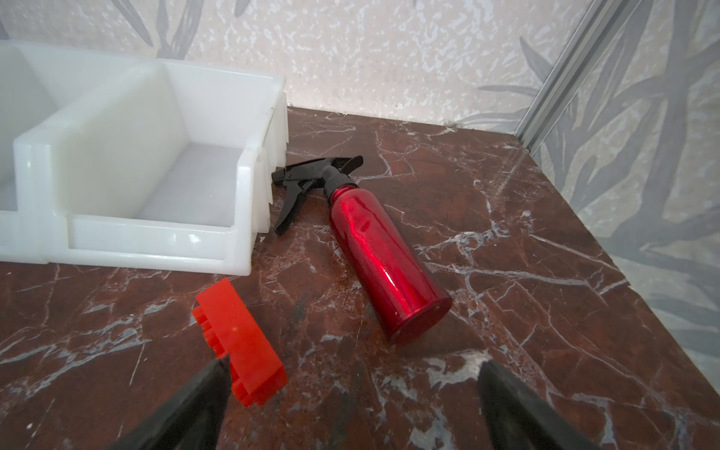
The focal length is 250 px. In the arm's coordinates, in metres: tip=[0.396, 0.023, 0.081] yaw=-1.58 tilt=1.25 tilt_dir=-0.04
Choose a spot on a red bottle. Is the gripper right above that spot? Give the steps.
Red bottle: pixel (411, 302)
Where the gripper would land: (334, 415)
Offset right in the picture ≈ 0.040 m
Offset up in the picture ≈ 0.043 m
Picture right, in the arm's axes = (cos(yaw), sin(yaw)) = (cos(-1.58), sin(-1.58)) = (-0.009, -1.000)
Picture up, in the arm's axes = (-sin(yaw), cos(yaw)) = (1.000, -0.009)
Move = offset right × picture right + offset up × picture up = 0.040 × (-0.009, -1.000) + 0.043 × (1.000, -0.009) = (0.043, -0.040) m
Target = tip + move = (0.396, 0.023) + (0.043, -0.040) = (0.439, -0.017) m
Distance to move = √(0.043² + (-0.040)²) = 0.059 m
Lined up (within 0.02 m)? 0.059 ≥ 0.02, so no
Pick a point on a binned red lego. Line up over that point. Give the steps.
Binned red lego: pixel (233, 335)
Where the gripper would land: (334, 415)
Offset right in the picture ≈ -0.058 m
Offset up in the picture ≈ 0.028 m
Picture right, in the arm's axes = (cos(yaw), sin(yaw)) = (cos(-1.58), sin(-1.58)) = (-0.009, -1.000)
Picture up, in the arm's axes = (-sin(yaw), cos(yaw)) = (1.000, -0.009)
Move = offset right × picture right + offset up × picture up = -0.058 × (-0.009, -1.000) + 0.028 × (1.000, -0.009) = (0.029, 0.058) m
Target = tip + move = (0.396, 0.023) + (0.029, 0.058) = (0.425, 0.081) m
Distance to move = √(0.029² + 0.058²) = 0.065 m
Lined up before moving (within 0.02 m)? 0.065 ≥ 0.02, so no
